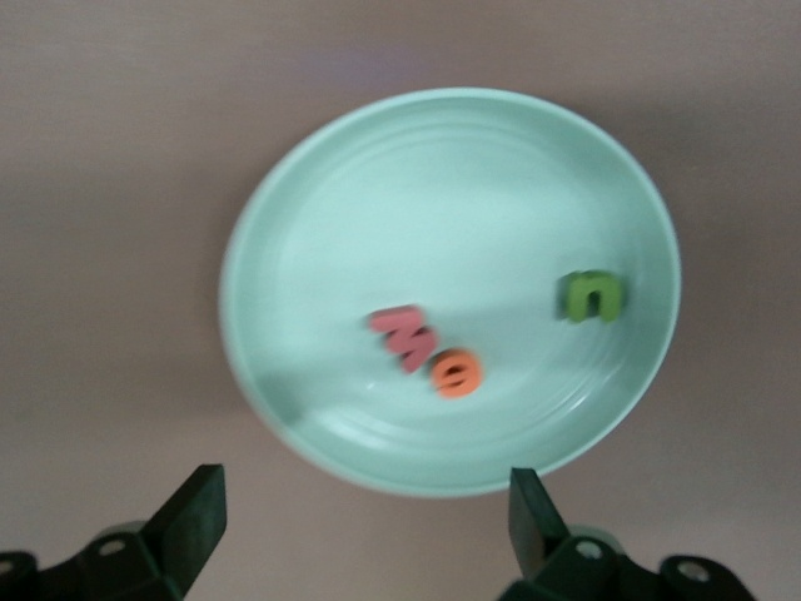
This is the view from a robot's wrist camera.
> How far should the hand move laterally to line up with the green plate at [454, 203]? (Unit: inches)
1.3 in to the right.
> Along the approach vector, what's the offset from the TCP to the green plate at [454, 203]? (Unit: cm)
5.9 cm.
